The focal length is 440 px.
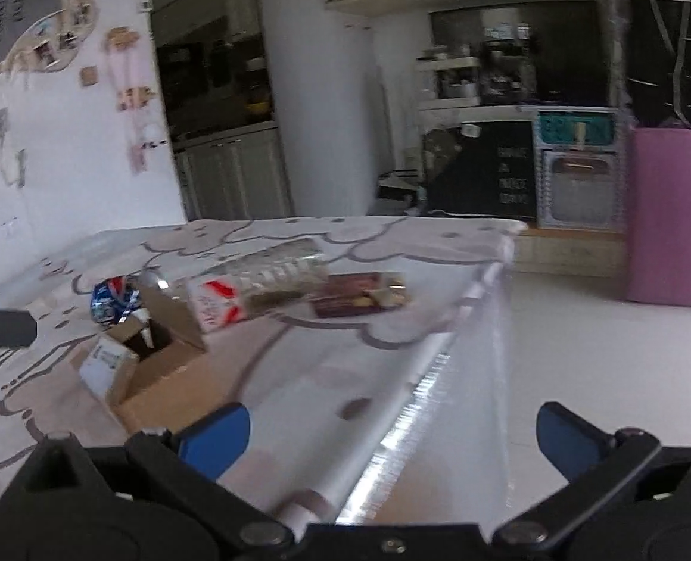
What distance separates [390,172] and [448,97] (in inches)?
28.25

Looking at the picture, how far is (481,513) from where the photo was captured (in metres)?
0.511

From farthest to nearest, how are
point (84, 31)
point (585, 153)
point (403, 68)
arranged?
point (403, 68) → point (585, 153) → point (84, 31)

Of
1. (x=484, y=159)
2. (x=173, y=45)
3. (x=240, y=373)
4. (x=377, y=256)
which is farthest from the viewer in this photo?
(x=173, y=45)

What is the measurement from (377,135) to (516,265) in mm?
1133

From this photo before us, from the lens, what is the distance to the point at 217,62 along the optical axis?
307.8 centimetres

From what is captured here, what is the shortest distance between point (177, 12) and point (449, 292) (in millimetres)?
3194

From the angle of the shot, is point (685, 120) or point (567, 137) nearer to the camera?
point (685, 120)

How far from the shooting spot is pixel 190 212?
3.135 metres

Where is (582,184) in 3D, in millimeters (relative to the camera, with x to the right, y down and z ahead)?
(1055, -446, 1761)

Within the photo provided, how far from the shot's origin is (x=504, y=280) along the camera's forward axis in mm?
578

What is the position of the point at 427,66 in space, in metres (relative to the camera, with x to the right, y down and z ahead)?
(0.390, -1.090, 2.045)

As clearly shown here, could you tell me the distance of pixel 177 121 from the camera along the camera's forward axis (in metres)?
3.416

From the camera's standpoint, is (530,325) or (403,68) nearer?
(530,325)

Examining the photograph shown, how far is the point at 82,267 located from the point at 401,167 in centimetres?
212.8

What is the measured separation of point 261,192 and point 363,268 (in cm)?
235.7

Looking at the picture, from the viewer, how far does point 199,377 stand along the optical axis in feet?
1.053

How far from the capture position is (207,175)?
2.948 m

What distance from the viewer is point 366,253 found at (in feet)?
1.959

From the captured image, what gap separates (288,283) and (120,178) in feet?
3.738

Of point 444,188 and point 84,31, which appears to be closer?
point 84,31

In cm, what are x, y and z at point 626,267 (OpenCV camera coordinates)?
(120.2, -6.8, 163.3)

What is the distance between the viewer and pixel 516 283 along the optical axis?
6.667 ft
